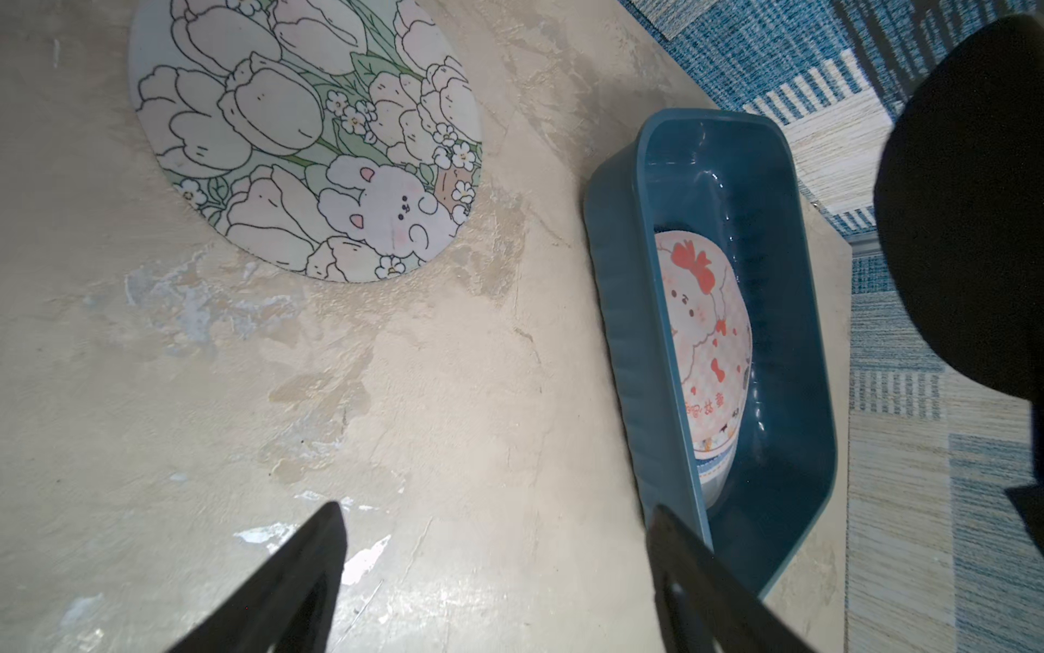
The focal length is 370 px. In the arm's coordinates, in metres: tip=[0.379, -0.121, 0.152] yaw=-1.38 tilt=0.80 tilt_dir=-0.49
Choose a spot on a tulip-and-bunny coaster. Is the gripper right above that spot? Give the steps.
Tulip-and-bunny coaster: pixel (305, 129)
Going straight down, the gripper lands at: (381, 440)
Error right in the image ~ -0.046 m
Error up in the image ~ 0.152 m
Image right, in the arm's axes = (cos(yaw), sin(yaw)) = (cos(-1.38), sin(-1.38)) = (0.190, -0.982)
Image up, in the arm's axes = (-sin(yaw), cos(yaw)) = (0.982, 0.190)
Move = error right * image right + error up * image up = -0.046 * (0.190, -0.982) + 0.152 * (0.982, 0.190) = (0.141, 0.074) m
Target = tip + move = (0.379, -0.121) + (0.141, 0.074) = (0.520, -0.047) m
Length of the move = sqrt(0.141**2 + 0.074**2) = 0.159 m
Lined up (within 0.02 m)? 0.159 >= 0.02, so no
